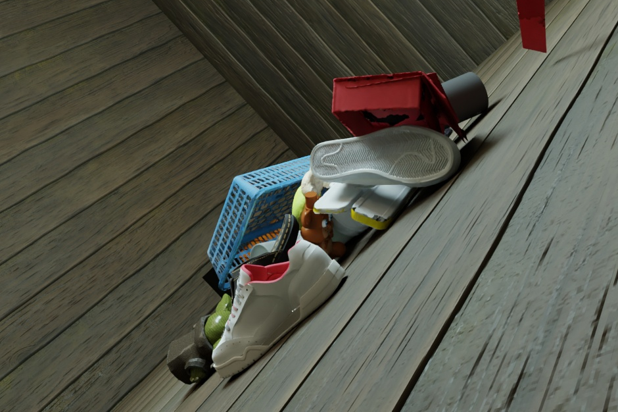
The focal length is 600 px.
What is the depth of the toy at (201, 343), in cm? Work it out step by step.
Edge pixels: (224, 293), (194, 383)
Physical size across the line of sight ≈ 17.1 cm
Size in the image = √((224 − 194)² + (383 − 293)²) = 95 px
Depth = focal length × physical size / size in the image = 600 × 17.1 / 95 = 108.0 cm
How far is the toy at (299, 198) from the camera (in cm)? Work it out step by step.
Edge pixels: (309, 168), (299, 226)
Physical size across the line of sight ≈ 9.9 cm
Size in the image = √((309 − 299)² + (226 − 168)²) = 59 px
Depth = focal length × physical size / size in the image = 600 × 9.9 / 59 = 100.7 cm
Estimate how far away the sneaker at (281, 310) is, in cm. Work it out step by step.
Edge pixels: (213, 366), (336, 260)
Physical size across the line of sight ≈ 22.2 cm
Size in the image = √((336 − 213)² + (366 − 260)²) = 162 px
Depth = focal length × physical size / size in the image = 600 × 22.2 / 162 = 82.2 cm
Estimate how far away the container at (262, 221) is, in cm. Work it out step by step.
Edge pixels: (278, 163), (224, 290)
Physical size across the line of sight ≈ 29.8 cm
Size in the image = √((278 − 224)² + (290 − 163)²) = 138 px
Depth = focal length × physical size / size in the image = 600 × 29.8 / 138 = 129.6 cm
